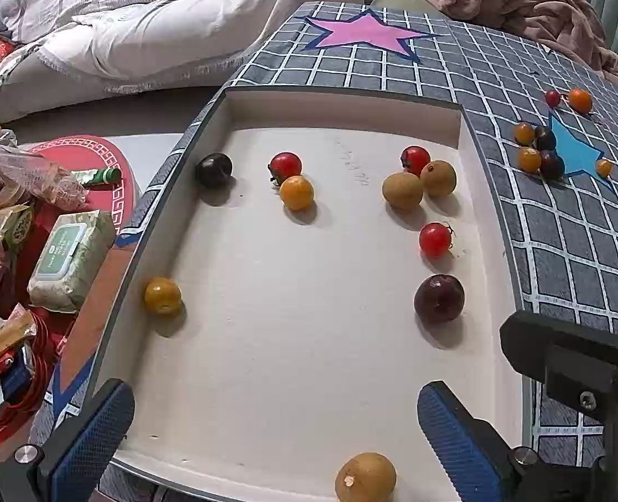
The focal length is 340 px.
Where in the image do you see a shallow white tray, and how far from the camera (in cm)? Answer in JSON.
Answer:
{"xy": [303, 348], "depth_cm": 17.2}

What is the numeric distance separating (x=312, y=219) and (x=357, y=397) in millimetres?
114

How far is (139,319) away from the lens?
0.170m

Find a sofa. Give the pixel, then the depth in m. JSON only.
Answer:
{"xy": [159, 17], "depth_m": 0.899}

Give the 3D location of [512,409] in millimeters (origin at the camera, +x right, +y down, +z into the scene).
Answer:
(101, 73, 131)

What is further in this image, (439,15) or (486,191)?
(439,15)

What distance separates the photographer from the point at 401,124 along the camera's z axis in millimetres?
272

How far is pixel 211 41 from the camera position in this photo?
91.2 centimetres

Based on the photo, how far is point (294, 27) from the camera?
43.5cm

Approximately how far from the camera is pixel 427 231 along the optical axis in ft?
0.640

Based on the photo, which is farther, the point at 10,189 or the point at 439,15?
the point at 439,15

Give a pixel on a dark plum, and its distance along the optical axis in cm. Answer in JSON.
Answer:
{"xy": [438, 297], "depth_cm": 16.5}

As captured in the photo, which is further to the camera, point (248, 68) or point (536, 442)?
point (248, 68)

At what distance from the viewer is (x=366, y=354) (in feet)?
0.558

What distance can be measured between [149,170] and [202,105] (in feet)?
1.200

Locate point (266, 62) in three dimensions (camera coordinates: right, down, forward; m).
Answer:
(-0.045, -0.229, 0.365)

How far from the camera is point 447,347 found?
17.0cm

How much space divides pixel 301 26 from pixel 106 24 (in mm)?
1119

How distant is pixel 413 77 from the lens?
0.345m

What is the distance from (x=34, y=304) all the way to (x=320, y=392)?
43.6 cm
